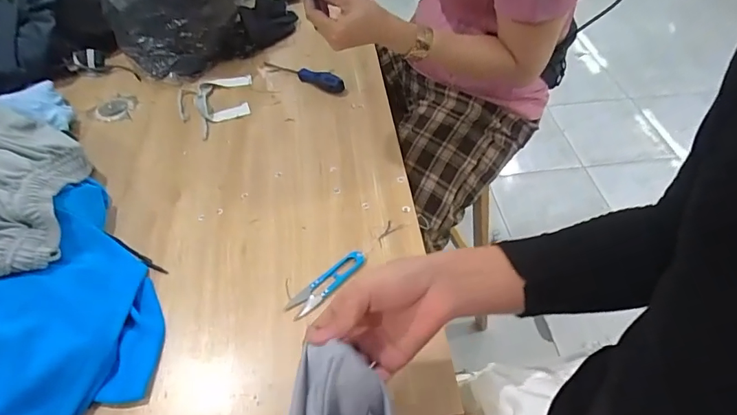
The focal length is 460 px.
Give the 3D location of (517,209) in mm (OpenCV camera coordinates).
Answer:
(576, 9, 1775)

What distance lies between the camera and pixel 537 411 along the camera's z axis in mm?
420

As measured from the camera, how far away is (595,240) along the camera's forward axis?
446mm

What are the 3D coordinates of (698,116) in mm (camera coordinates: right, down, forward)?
(1480, -409, 2060)

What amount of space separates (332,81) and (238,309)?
0.473 m

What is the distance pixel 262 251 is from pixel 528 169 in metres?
1.512

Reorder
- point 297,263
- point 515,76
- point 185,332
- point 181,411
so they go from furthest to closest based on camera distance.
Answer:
point 515,76 > point 297,263 > point 185,332 > point 181,411

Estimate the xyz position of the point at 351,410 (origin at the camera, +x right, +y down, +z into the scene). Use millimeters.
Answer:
(-14, 169, 381)

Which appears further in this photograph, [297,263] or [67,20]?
[67,20]

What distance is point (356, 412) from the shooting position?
1.259 ft

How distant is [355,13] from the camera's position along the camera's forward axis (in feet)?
1.939

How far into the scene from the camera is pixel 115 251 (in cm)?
60.7

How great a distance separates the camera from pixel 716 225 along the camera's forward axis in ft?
0.883

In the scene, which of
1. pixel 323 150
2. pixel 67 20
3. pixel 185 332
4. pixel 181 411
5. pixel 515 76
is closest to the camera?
pixel 181 411

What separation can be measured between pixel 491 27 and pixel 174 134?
56.8 centimetres

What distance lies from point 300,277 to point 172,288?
0.545 feet

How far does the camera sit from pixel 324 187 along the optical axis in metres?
0.714

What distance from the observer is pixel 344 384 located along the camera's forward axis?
377 mm

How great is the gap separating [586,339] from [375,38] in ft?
1.479

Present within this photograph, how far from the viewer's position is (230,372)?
0.519 meters

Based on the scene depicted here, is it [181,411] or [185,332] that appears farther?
[185,332]

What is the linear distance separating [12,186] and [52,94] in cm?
34.3
